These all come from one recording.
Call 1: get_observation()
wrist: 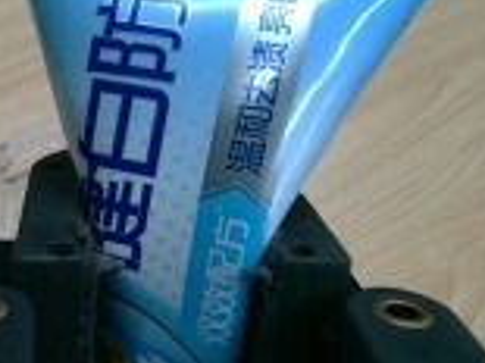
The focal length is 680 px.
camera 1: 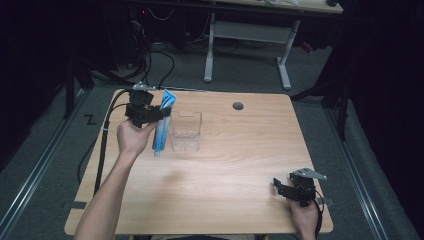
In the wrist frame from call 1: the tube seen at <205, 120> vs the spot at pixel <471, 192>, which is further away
the spot at pixel <471, 192>
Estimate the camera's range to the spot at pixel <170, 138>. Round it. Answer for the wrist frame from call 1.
~3 inches
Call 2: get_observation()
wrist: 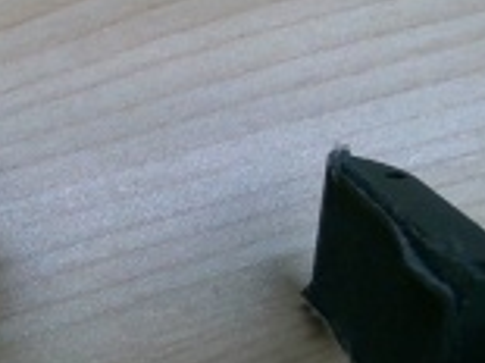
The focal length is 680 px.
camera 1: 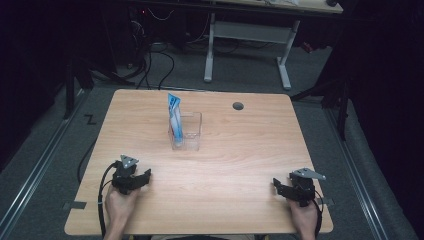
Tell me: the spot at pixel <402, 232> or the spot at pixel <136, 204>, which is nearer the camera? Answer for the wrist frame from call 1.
the spot at pixel <136, 204>
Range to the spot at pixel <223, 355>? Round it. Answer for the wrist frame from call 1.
~3 inches
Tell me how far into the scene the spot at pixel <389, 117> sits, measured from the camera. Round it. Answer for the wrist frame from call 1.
~18 inches
